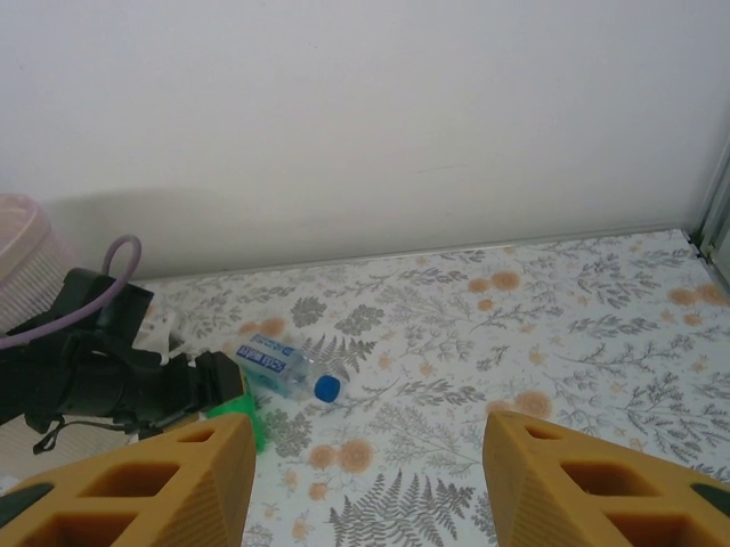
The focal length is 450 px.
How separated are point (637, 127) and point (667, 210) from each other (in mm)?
172

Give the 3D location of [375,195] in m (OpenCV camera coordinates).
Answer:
(0.016, -0.126, 0.732)

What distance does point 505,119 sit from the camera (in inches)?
24.68

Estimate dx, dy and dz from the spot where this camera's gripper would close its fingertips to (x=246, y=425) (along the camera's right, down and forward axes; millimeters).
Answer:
(-25, -3, -2)

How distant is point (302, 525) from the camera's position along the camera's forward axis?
48.3 centimetres

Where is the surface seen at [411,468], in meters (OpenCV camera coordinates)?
(0.050, 0.220, 0.502)

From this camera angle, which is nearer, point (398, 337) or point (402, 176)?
point (398, 337)

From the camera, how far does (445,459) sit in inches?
19.72

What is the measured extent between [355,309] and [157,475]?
0.62m

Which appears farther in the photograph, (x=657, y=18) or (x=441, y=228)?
(x=441, y=228)

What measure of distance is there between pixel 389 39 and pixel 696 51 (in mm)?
378

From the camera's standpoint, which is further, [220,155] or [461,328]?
[220,155]

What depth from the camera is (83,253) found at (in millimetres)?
876

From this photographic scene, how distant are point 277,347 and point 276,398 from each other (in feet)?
0.24

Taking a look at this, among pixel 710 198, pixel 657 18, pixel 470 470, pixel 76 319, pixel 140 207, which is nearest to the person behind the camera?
pixel 76 319

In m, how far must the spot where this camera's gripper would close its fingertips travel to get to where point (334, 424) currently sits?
0.49

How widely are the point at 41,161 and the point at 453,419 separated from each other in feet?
2.49

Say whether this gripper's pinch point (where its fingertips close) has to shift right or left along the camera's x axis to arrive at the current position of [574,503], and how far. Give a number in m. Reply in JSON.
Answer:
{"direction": "right", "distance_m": 0.027}

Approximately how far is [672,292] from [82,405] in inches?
26.95

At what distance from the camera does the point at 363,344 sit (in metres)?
0.64

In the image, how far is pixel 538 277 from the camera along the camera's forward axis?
65.6 centimetres

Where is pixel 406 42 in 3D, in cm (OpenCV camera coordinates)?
(5.1, -29.1, 56.6)

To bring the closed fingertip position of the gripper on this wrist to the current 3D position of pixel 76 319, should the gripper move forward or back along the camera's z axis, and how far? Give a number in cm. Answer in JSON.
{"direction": "forward", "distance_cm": 27.3}

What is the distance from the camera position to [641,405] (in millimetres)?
498

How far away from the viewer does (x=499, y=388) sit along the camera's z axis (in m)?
0.55

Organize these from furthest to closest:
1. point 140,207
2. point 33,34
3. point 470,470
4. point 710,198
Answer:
point 140,207 > point 710,198 > point 33,34 > point 470,470

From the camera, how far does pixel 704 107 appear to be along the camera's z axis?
0.59m
